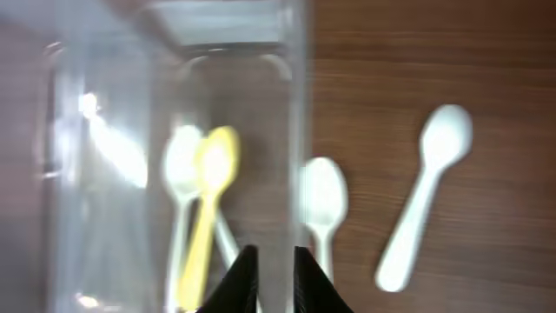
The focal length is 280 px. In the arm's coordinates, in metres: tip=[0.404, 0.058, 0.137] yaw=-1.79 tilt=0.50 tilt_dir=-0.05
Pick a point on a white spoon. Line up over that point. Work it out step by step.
White spoon: at (446, 136)
Spot straight below the gripper: (291, 206)
Gap right in the image ≈ 0.127 m
Gap up in the image ≈ 0.060 m
Image right, in the arm's axes = (cos(yaw), sin(yaw)) = (cos(-1.79), sin(-1.79)) = (-0.217, -0.976)
Image up, in the arm's axes = (-sin(yaw), cos(yaw)) = (0.976, -0.217)
Move = gap right × image right + gap up × image up = 0.127 × (-0.217, -0.976) + 0.060 × (0.976, -0.217) = (0.031, -0.137) m
Goal = tip + move = (0.404, 0.058) + (0.031, -0.137) = (0.435, -0.079) m
Distance to move = √(0.031² + (-0.137)²) = 0.140 m
Lined up already (within 0.02 m)? 0.140 ≥ 0.02, so no
